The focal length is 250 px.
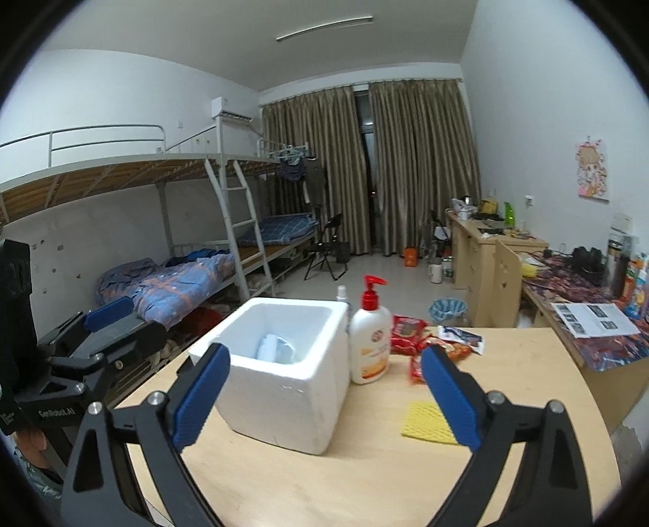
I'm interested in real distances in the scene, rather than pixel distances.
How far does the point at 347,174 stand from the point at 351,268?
144.3 centimetres

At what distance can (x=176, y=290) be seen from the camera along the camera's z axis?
4.433ft

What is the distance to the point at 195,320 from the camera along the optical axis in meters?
1.795

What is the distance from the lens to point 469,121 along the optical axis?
2622 mm

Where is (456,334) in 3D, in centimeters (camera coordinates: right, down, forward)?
(29.1, 12.9, 48.4)

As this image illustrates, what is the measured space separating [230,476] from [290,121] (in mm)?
4345

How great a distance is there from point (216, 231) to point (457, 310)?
9.495ft

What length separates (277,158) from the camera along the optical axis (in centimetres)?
268.8

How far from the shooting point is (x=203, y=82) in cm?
235.9

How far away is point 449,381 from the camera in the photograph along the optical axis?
0.277ft

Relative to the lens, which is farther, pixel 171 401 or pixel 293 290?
pixel 293 290

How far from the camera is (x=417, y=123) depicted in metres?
2.906

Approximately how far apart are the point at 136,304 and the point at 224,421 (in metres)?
1.319

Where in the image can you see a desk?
[614, 349]

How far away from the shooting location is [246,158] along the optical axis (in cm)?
213.4

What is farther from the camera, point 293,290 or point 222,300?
point 293,290

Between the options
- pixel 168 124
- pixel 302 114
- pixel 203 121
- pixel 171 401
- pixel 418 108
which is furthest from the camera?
pixel 302 114

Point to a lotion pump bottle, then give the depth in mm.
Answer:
(370, 341), 387 mm

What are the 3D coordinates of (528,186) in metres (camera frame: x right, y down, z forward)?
(1.654, -0.727, 1.414)
